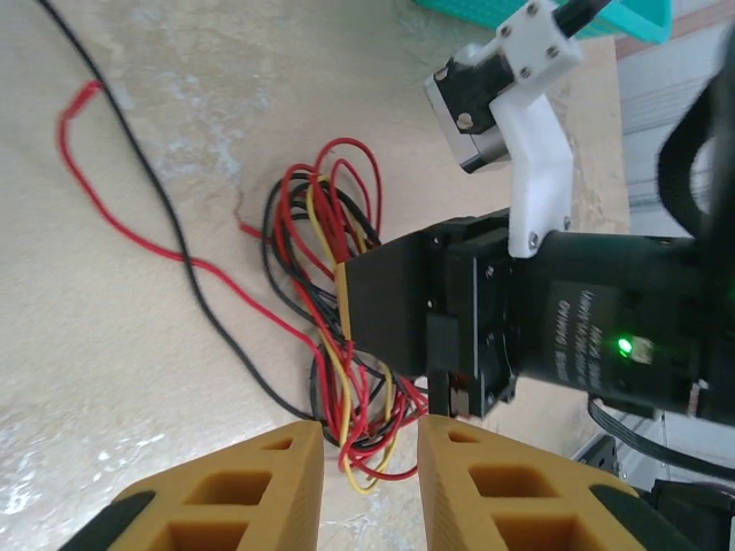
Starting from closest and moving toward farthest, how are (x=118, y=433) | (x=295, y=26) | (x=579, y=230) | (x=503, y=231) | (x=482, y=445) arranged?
(x=482, y=445), (x=503, y=231), (x=118, y=433), (x=295, y=26), (x=579, y=230)

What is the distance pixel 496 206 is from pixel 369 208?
15.2 cm

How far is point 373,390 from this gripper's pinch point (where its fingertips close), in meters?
0.188

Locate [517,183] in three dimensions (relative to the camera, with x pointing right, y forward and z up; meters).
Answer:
(0.050, 0.143, 0.029)

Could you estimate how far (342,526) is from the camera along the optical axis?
0.873 ft

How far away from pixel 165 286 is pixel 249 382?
65mm

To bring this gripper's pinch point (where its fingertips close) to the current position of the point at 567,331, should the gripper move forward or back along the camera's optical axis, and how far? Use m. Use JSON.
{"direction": "forward", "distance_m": 0.047}

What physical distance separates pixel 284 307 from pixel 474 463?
0.184 m

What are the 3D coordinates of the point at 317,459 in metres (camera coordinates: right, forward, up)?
(-0.009, 0.087, -0.037)

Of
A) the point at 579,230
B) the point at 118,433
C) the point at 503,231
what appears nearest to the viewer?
the point at 503,231

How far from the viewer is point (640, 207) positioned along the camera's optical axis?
2.143ft

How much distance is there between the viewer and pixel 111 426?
18.7 centimetres

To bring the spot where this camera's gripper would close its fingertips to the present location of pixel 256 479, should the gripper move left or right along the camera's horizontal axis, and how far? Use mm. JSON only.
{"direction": "left", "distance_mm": 18}

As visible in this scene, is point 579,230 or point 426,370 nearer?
point 426,370

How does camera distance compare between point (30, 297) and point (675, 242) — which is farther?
point (30, 297)

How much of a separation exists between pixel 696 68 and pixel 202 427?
0.720 metres

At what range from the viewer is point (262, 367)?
0.234 m

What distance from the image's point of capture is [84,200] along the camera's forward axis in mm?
182

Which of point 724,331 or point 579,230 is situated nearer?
point 724,331

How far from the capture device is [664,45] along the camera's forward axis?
0.603 m

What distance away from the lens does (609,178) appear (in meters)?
0.557

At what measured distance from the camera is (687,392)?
0.124 metres

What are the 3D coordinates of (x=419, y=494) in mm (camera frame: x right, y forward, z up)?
(40, 312, -155)

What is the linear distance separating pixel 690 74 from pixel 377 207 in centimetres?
56.7

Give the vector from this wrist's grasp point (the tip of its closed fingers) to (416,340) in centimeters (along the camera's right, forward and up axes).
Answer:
(1.8, 6.2, 1.1)

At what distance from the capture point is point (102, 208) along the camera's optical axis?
0.609 ft

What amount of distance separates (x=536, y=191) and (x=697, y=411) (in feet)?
0.257
